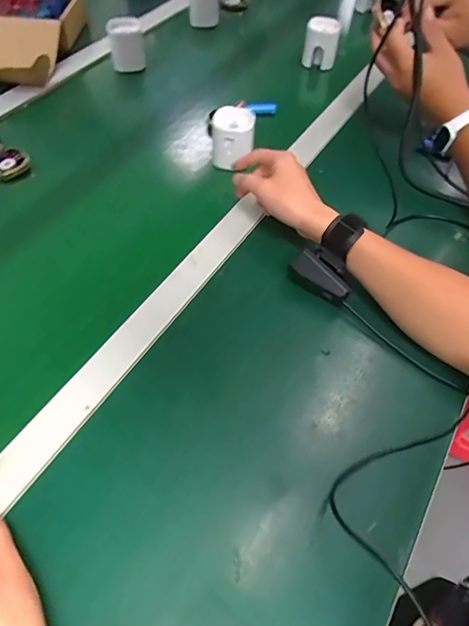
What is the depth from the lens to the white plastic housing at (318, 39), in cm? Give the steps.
Opposite edges: (329, 16), (320, 70)
Real size across the view ~ 9.7 cm
Size in pixels = sqrt((329 - 320)**2 + (70 - 16)**2) = 55 px
Focal length ~ 460 px
Depth = focal length * real size / size in pixels = 460 * 9.7 / 55 = 81.1 cm
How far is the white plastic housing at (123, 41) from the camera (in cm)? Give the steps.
Opposite edges: (120, 17), (132, 73)
Real size across the view ~ 10.0 cm
Size in pixels = sqrt((132 - 120)**2 + (73 - 17)**2) = 57 px
Depth = focal length * real size / size in pixels = 460 * 10.0 / 57 = 80.7 cm
